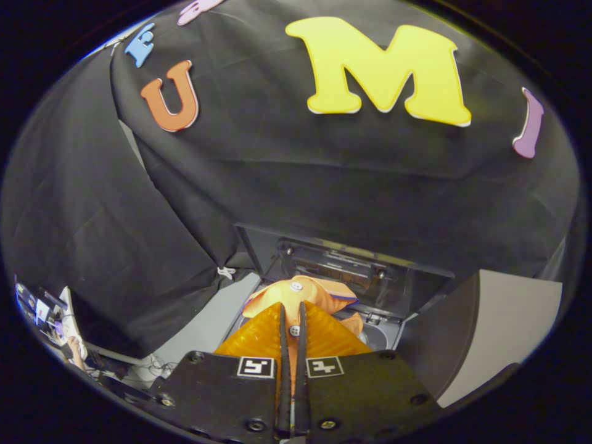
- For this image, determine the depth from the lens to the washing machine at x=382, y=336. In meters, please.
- Estimated at 0.321 m.
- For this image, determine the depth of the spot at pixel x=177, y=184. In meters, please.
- Estimated at 0.864 m.
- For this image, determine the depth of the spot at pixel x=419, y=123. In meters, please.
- Estimated at 0.315 m.
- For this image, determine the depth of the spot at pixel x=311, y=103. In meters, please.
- Estimated at 0.377 m.
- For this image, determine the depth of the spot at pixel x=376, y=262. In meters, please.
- Estimated at 0.248 m.
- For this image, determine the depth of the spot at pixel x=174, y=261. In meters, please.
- Estimated at 1.043 m.
